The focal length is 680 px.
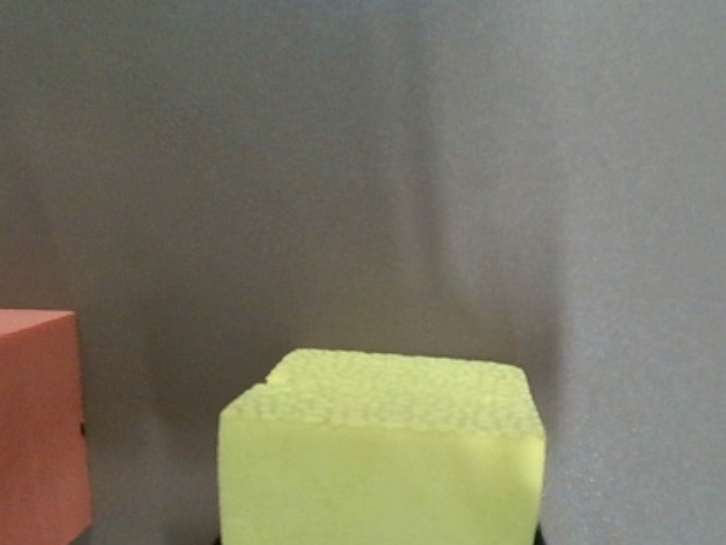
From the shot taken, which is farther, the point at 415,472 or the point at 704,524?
the point at 704,524

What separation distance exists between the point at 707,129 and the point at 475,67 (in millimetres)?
59

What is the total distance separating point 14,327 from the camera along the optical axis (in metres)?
0.162

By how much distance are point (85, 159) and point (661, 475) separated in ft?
0.554

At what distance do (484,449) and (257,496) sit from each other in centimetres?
4.1

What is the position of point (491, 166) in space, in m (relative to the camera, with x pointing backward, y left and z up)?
(-0.167, -0.032, 0.026)

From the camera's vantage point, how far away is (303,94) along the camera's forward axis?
170 mm

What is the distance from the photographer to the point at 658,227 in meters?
0.164

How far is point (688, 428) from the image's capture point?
0.169 meters

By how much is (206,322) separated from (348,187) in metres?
0.051

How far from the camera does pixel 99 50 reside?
0.573 feet

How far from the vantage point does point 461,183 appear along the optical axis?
0.168 metres

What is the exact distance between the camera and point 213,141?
0.174 m

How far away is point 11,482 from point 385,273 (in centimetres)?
9.6

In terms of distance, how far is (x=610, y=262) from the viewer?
0.166 m

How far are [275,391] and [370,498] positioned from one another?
0.096 ft

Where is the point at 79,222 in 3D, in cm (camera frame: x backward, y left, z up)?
(-18.0, 7.1, 1.2)

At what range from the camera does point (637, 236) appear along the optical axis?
0.541 ft

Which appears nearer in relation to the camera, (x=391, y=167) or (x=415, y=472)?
(x=415, y=472)

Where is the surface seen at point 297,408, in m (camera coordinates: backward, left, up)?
(-0.121, 0.011, -0.024)
